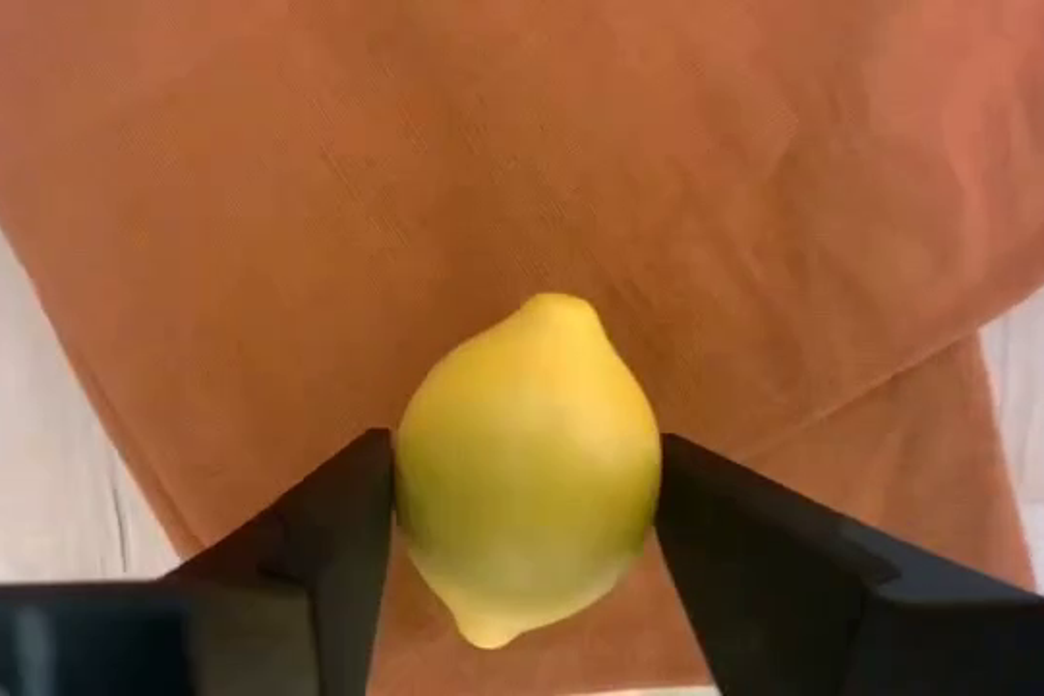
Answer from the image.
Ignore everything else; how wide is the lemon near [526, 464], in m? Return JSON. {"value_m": 0.04}
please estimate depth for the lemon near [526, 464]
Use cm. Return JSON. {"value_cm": 9}
